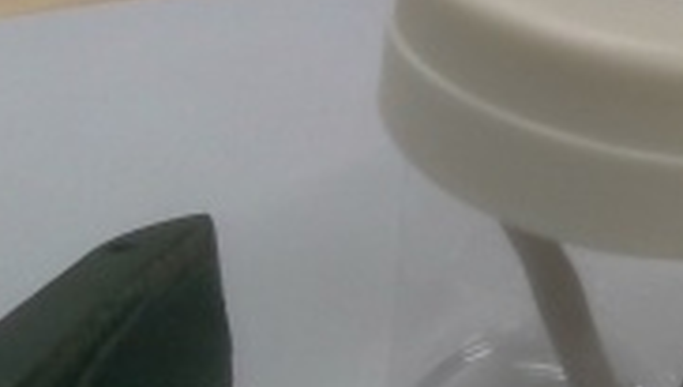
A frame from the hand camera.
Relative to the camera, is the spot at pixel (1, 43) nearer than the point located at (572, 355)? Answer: nope
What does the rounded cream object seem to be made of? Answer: Plastic
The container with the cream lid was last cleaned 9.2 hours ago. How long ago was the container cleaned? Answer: 9.2 hours ago
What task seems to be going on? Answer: Possibly reaching for a lidded container
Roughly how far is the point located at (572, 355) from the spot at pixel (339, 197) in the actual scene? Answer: 14.9 centimetres
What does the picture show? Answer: A blurry close-up of a clear container with a rounded cream lid and a grey strip below it, with a dark pointed object at the lower left, against a pale surface.
